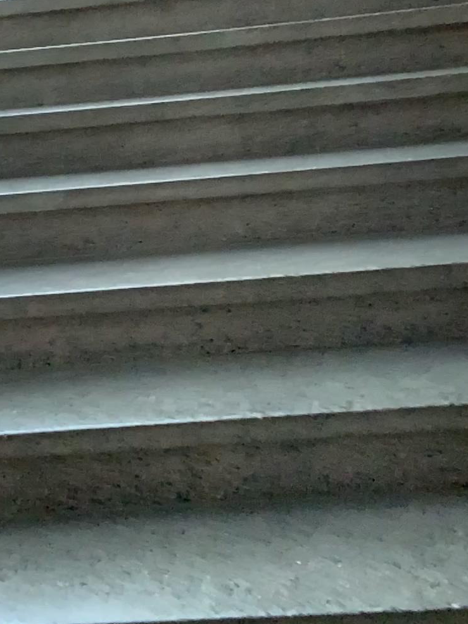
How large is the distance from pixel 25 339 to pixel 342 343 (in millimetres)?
632

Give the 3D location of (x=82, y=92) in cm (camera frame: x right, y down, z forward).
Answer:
(-42, -60, 273)

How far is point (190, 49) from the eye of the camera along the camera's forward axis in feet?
9.10

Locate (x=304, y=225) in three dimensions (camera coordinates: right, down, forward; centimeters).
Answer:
(15, -19, 216)

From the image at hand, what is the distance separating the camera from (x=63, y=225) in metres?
2.24

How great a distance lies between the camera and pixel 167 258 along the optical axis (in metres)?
2.17

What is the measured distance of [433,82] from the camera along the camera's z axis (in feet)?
7.55

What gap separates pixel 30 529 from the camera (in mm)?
1709

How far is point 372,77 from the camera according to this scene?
92.3 inches

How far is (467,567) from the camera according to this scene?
1.42 m

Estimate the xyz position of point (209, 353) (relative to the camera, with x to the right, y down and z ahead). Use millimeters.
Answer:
(-45, 77, 1931)

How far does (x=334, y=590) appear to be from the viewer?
4.61ft

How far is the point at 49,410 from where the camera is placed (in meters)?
1.75
